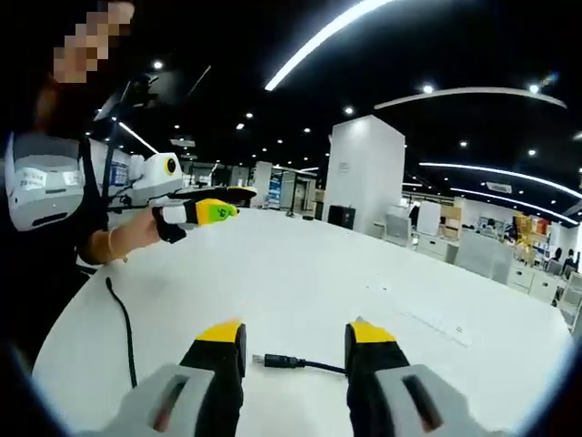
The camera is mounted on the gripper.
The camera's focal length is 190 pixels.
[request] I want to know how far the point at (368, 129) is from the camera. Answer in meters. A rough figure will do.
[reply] 2.64
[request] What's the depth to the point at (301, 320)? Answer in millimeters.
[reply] 255
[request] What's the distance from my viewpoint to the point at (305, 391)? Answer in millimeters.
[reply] 133
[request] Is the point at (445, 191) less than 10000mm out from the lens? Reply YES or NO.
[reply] YES
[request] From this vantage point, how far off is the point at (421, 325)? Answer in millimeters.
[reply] 243
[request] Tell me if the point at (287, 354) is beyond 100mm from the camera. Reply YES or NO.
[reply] YES
